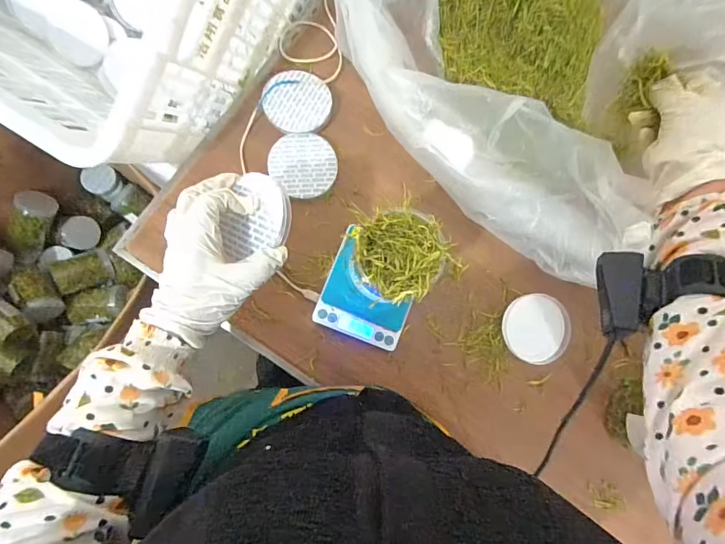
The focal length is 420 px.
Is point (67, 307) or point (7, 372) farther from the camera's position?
point (67, 307)

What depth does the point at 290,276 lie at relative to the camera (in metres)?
0.503

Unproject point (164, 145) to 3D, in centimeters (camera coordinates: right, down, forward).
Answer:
(-22.6, -14.5, 48.1)

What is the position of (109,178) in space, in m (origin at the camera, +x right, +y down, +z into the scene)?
(-0.672, -0.250, 1.122)

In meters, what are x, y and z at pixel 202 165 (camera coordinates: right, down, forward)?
(-0.193, -0.129, 0.510)

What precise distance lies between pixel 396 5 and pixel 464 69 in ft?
0.385

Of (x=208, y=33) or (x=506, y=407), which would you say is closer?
(x=208, y=33)

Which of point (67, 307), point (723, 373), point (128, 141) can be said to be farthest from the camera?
point (67, 307)

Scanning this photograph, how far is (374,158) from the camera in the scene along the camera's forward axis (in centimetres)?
53.8

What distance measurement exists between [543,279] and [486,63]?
0.293 m

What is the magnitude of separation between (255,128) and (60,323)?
2.845ft

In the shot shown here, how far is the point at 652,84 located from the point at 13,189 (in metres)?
1.233

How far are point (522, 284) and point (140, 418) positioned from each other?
44.1cm

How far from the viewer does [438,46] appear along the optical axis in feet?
1.819

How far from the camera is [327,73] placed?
1.774 ft

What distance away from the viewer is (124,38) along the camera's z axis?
24.24 inches

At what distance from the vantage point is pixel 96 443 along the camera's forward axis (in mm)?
279

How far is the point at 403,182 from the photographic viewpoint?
0.539 meters

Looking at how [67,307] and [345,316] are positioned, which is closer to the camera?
[345,316]

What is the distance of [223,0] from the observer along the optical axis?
42.5cm

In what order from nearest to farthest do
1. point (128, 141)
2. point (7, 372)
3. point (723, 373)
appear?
point (723, 373), point (128, 141), point (7, 372)

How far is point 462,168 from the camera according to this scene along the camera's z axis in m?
0.477

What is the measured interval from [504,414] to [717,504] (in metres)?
0.296
